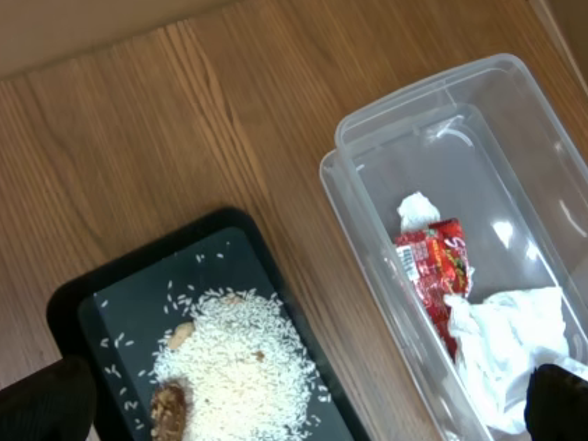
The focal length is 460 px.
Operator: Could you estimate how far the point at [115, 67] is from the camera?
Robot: Roughly 46.0 centimeters
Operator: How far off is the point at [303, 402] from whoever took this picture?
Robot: Roughly 40.5 centimeters
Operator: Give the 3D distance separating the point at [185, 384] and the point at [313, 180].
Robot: Roughly 22.4 centimeters
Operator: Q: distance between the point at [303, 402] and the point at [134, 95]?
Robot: Roughly 33.6 centimeters
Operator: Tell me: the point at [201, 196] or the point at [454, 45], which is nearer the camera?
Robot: The point at [201, 196]
